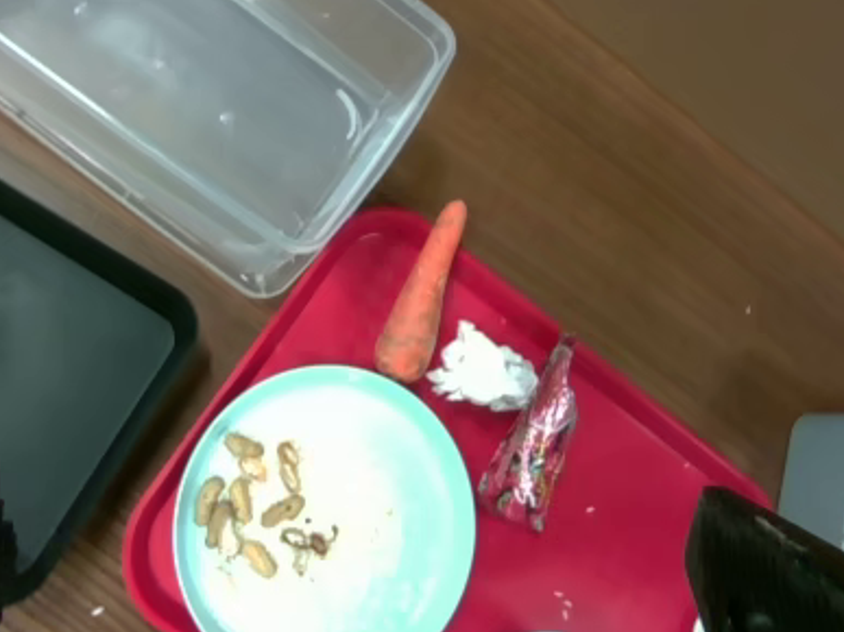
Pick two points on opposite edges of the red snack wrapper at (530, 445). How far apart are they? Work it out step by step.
Real span ≈ 13.2 cm
Endpoints: (506, 518), (567, 336)
Span in the image = √((567 − 506)² + (518 − 336)²) = 192 px
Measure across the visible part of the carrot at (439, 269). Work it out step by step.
Real span ≈ 12.4 cm
Endpoints: (393, 376), (465, 212)
Span in the image = √((465 − 393)² + (376 − 212)²) = 179 px
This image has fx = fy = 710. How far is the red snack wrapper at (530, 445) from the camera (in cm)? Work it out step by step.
Depth = focal length × real span ÷ span in the image = 710 × 13.2 ÷ 192 = 48.8 cm
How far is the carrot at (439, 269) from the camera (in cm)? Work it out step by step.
Depth = focal length × real span ÷ span in the image = 710 × 12.4 ÷ 179 = 49.2 cm
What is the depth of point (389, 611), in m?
0.427
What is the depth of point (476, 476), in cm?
47.3
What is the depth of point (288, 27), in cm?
51.6
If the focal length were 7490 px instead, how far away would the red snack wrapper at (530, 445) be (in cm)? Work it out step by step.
Depth = focal length × real span ÷ span in the image = 7490 × 13.2 ÷ 192 = 514.9 cm
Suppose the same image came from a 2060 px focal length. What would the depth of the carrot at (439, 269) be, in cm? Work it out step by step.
Depth = focal length × real span ÷ span in the image = 2060 × 12.4 ÷ 179 = 142.7 cm
